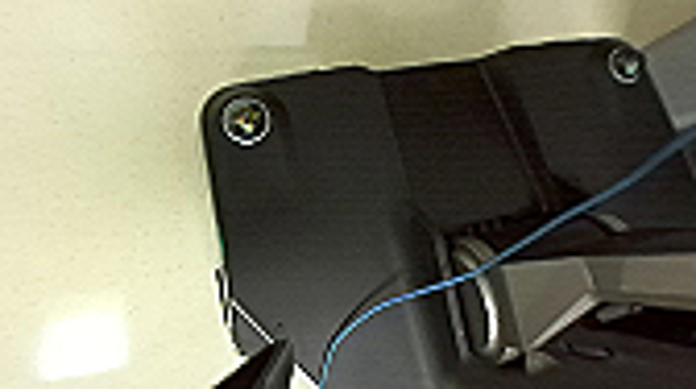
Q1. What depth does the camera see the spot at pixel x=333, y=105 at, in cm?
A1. About 46 centimeters

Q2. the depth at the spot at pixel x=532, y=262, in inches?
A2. About 12 inches

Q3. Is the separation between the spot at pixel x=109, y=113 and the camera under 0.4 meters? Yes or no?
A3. No

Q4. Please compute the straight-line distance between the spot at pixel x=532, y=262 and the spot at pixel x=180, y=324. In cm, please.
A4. About 59 centimeters

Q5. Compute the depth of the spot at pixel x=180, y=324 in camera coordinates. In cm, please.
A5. About 66 centimeters

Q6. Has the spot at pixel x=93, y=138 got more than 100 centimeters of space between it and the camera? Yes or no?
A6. No

